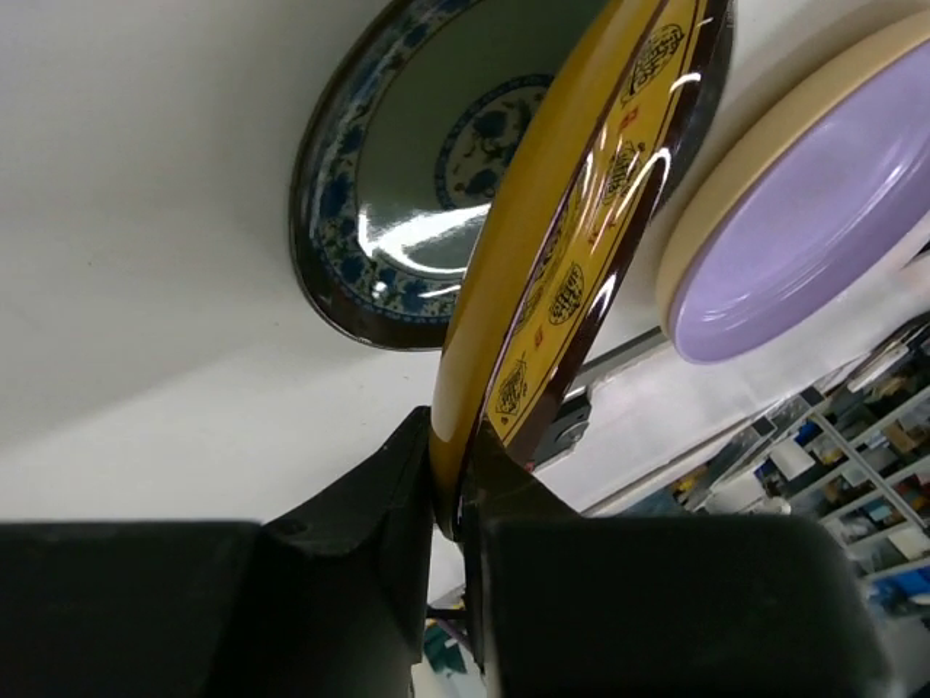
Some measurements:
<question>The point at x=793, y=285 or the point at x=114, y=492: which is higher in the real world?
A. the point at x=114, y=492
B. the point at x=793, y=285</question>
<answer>B.</answer>
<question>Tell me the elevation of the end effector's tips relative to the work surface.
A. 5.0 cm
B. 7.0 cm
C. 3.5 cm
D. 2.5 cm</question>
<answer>B.</answer>
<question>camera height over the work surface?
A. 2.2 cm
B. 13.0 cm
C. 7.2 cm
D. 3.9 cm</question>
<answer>B.</answer>
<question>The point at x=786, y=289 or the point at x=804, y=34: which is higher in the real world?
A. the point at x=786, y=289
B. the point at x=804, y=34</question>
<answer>A.</answer>
